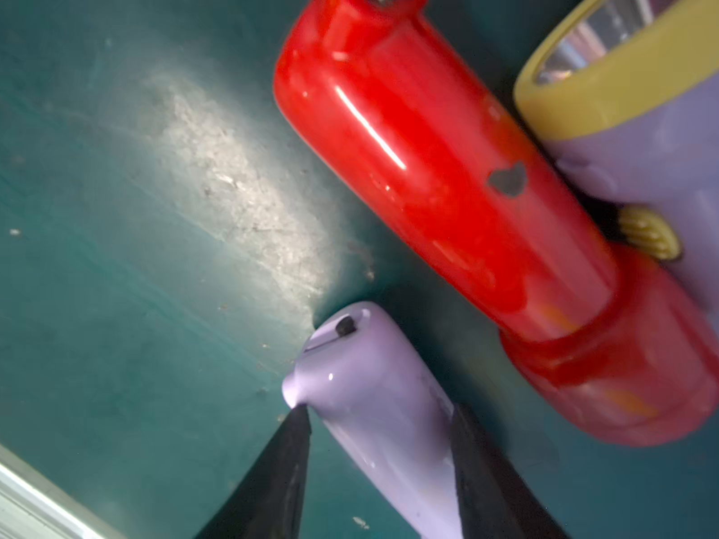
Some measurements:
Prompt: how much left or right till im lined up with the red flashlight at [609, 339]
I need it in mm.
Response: 57 mm right

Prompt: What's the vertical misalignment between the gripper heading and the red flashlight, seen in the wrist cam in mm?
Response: 40 mm up

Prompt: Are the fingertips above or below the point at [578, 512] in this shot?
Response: above

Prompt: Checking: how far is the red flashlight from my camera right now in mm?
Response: 72 mm

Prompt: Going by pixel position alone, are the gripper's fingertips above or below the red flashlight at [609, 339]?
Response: below

